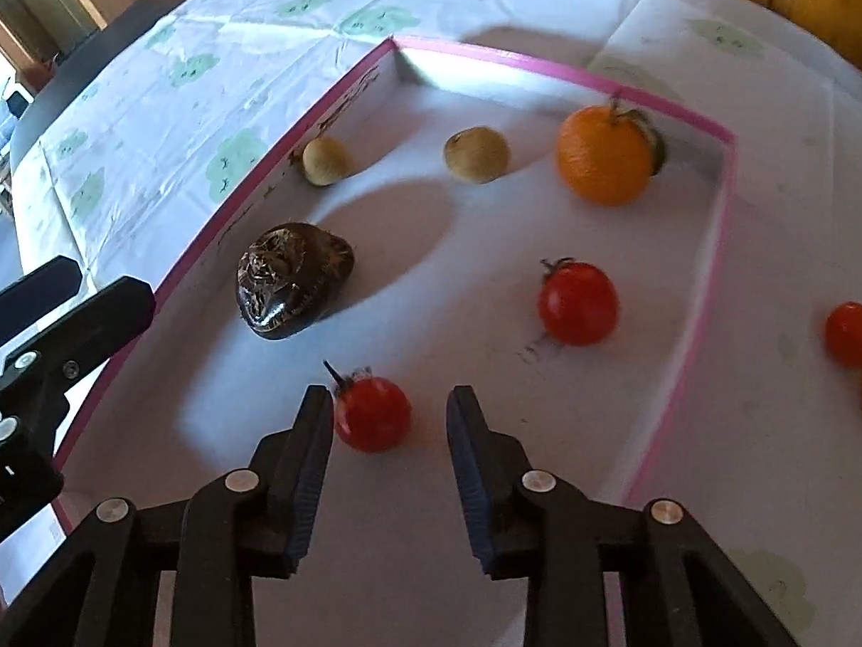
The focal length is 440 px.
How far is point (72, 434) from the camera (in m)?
0.152
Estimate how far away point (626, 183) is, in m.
0.150
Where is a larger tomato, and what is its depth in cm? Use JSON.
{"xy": [578, 302], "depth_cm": 13.2}
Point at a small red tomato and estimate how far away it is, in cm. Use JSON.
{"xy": [372, 413], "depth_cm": 13.3}
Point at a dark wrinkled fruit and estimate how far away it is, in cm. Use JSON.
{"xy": [292, 280], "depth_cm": 15.8}
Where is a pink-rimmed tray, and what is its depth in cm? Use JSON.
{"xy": [717, 211], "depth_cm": 13.4}
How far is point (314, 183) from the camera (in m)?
0.215
